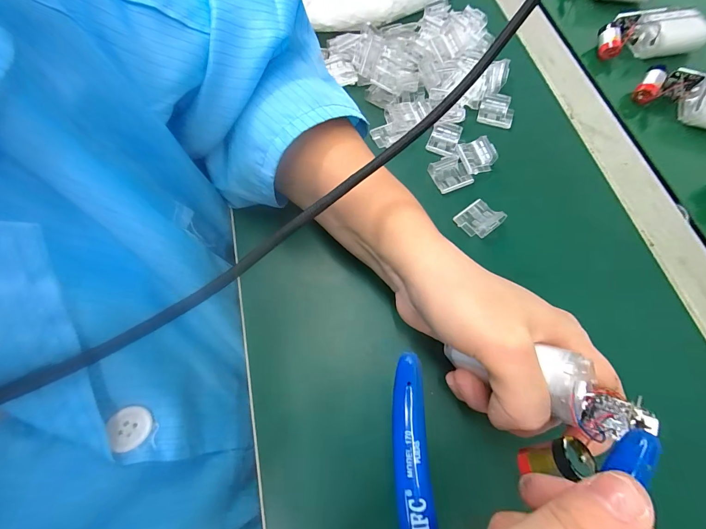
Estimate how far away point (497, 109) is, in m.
0.276
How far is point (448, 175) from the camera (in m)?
0.255
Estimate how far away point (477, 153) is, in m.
0.257
